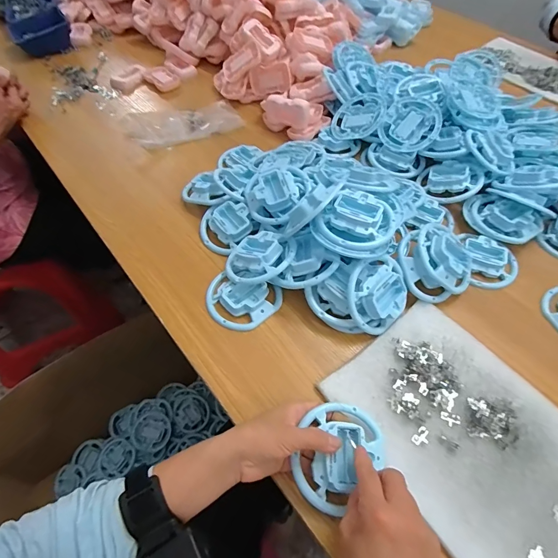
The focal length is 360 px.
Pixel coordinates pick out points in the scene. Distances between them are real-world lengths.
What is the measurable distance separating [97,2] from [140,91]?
1.270 ft

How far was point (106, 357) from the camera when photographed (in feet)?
2.927

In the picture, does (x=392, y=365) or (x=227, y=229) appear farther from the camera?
(x=227, y=229)

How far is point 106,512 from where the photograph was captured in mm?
300

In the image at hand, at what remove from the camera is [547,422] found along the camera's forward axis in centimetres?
40.7

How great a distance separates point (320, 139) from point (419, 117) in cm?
17.8

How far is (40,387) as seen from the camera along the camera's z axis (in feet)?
2.625

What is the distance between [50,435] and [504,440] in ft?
3.187

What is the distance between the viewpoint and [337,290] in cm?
45.7

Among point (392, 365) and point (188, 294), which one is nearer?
point (392, 365)

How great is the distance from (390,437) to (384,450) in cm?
1.8

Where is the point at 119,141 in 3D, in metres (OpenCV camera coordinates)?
(-0.300, -0.260, 0.674)

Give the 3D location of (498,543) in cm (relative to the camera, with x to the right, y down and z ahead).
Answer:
(20.9, 25.2, 33.9)

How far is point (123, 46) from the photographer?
3.146 feet

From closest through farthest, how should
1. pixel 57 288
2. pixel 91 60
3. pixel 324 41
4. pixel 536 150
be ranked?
1. pixel 536 150
2. pixel 324 41
3. pixel 91 60
4. pixel 57 288

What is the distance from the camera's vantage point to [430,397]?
41.6cm

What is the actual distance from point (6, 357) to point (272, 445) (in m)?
1.046

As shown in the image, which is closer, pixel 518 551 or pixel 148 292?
pixel 518 551

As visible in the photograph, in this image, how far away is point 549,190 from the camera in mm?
531

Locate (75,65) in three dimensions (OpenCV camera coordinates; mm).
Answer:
(-481, -504, 848)

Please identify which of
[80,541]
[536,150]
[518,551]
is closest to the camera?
[80,541]

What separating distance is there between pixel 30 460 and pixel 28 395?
199 mm

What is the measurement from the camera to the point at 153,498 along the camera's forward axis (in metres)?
0.307
